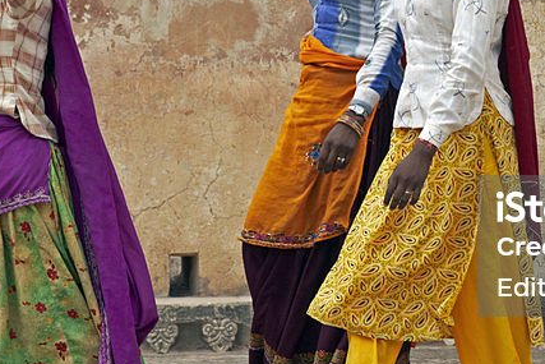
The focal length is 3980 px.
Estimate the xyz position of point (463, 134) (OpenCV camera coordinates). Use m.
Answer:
(0.52, -0.13, 10.84)

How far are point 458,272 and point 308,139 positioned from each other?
133 cm

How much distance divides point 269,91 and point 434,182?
634 centimetres

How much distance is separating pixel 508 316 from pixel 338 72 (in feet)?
4.83

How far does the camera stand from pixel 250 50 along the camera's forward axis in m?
17.0

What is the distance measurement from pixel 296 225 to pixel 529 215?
1.22 m

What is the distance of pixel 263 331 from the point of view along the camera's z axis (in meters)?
12.3

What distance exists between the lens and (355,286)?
1064cm

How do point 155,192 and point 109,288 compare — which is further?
point 155,192

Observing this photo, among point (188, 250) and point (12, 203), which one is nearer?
point (12, 203)

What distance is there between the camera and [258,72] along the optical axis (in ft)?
55.9

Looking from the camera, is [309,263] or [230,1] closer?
[309,263]

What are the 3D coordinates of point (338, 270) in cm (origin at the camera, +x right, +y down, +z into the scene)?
(18, 24, 1083)

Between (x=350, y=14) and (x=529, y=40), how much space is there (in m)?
4.93

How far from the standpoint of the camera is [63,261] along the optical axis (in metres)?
11.4

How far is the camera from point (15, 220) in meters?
11.3

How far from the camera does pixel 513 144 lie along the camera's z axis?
36.3ft

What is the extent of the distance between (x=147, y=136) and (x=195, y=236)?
476mm

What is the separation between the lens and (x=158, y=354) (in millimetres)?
16327

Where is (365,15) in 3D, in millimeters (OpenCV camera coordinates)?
(281, -501, 11989)

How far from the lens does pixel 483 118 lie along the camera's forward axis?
35.8 ft
